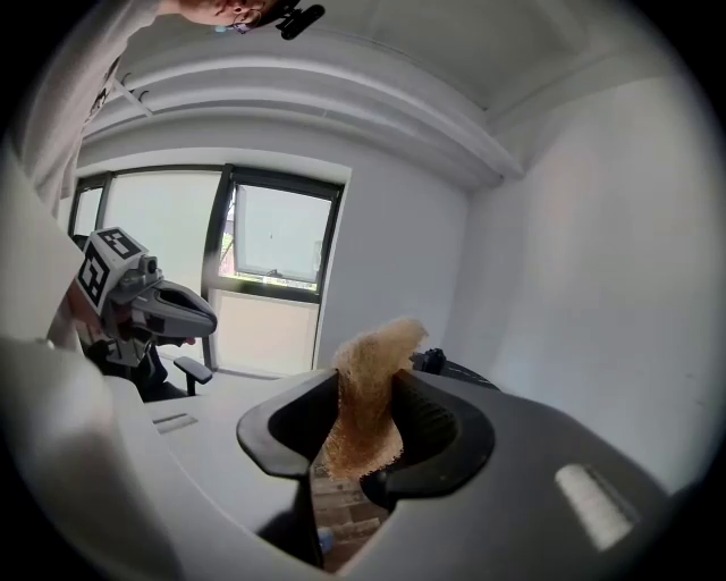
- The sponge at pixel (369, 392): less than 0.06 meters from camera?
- No.
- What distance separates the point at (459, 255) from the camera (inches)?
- It's 53.4 inches away.
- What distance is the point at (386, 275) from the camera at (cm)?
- The depth is 116.6 centimeters.
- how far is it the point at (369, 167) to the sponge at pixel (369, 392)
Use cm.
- About 127.3 centimeters.
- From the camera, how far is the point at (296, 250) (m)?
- Around 1.382 meters.
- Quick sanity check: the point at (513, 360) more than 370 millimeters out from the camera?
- Yes.
